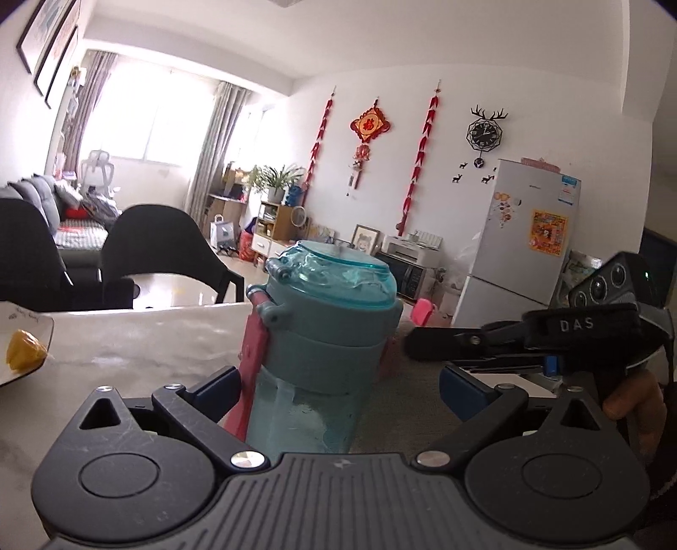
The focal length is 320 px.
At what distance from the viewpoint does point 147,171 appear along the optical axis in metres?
3.467

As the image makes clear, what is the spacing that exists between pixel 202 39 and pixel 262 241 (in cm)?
263.6

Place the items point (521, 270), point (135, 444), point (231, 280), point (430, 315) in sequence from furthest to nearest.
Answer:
point (430, 315), point (521, 270), point (231, 280), point (135, 444)

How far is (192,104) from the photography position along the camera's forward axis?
3460 millimetres

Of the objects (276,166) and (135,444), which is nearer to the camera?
(135,444)

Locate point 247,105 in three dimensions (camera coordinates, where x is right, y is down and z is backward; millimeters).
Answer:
(-1433, -2728, -3926)

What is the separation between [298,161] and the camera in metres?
3.393

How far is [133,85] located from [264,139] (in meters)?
2.099

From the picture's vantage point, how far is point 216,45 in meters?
2.678

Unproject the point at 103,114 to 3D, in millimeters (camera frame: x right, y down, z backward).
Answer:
(-3101, -2258, -2672)

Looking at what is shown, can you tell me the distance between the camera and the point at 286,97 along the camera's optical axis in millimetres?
3543

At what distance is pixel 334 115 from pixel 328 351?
3.524m

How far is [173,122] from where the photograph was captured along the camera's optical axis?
340.6cm

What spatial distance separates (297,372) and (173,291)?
8.713 ft

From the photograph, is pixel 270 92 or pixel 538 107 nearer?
pixel 538 107

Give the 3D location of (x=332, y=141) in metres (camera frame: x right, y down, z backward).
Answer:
(-0.134, -1.582, -3.093)

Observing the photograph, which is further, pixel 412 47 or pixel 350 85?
pixel 350 85

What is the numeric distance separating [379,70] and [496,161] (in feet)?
5.383

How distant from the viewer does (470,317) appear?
1830 millimetres

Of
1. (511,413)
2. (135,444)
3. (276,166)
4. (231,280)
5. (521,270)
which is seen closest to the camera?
(135,444)

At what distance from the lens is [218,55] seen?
2757 mm

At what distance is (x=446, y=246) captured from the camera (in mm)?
2407

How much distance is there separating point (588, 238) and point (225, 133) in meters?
4.471
